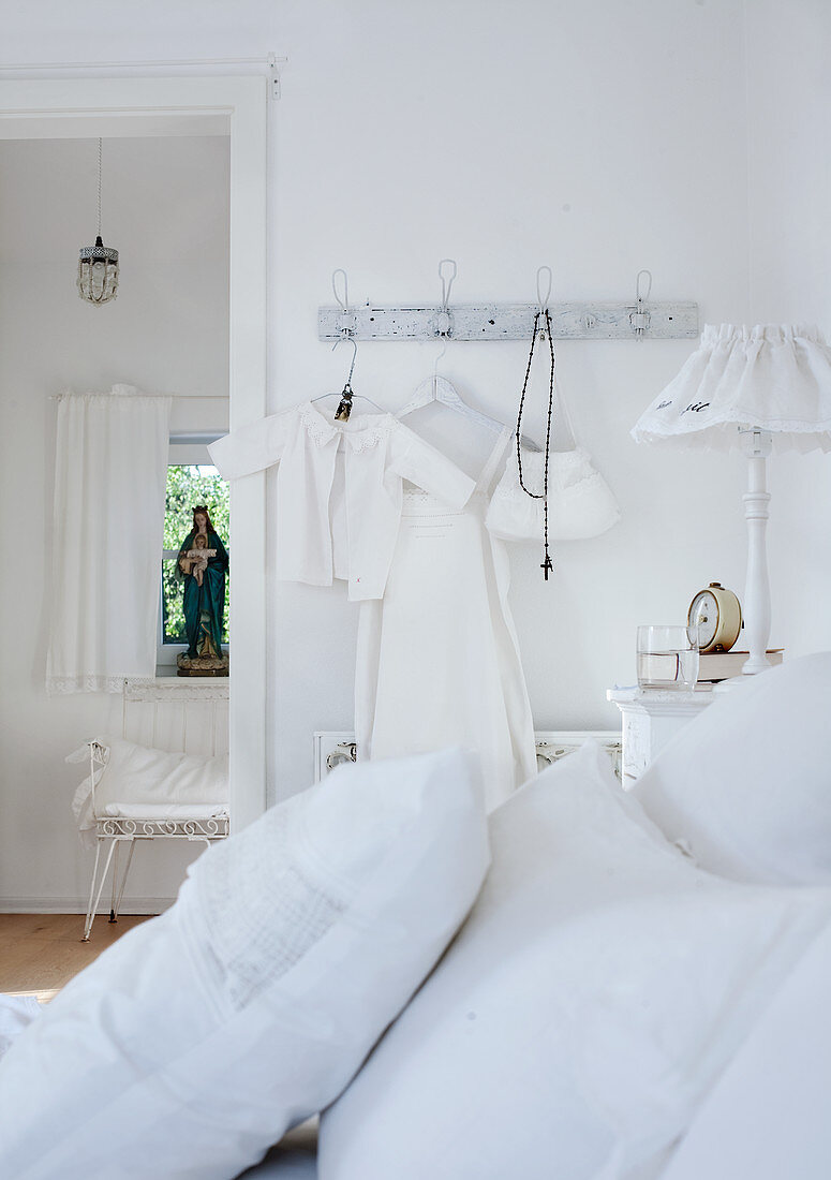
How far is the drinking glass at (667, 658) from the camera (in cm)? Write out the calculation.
Edge pixels: (667, 625), (667, 689)
Actual size: about 12.2 cm
Apparent size = 689 - 625 = 64 px
Focal length: about 1020 px
Depth = focal length * actual size / apparent size = 1020 * 12.2 / 64 = 194.4 cm
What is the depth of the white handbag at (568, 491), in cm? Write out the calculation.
Edge pixels: (486, 513), (618, 512)
Actual size: about 31.7 cm
Apparent size = sqrt((618 - 486)^2 + (513 - 512)^2) = 132 px
Depth = focal length * actual size / apparent size = 1020 * 31.7 / 132 = 245.0 cm
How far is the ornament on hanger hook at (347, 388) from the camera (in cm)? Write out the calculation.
Edge pixels: (355, 340), (341, 422)
Actual size: about 20.4 cm
Apparent size = sqrt((355 - 341)^2 + (422 - 340)^2) = 83 px
Depth = focal length * actual size / apparent size = 1020 * 20.4 / 83 = 250.7 cm
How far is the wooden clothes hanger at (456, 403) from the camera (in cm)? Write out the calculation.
Edge pixels: (397, 414), (543, 449)
Actual size: about 37.6 cm
Apparent size = sqrt((543 - 397)^2 + (449 - 414)^2) = 150 px
Depth = focal length * actual size / apparent size = 1020 * 37.6 / 150 = 255.7 cm
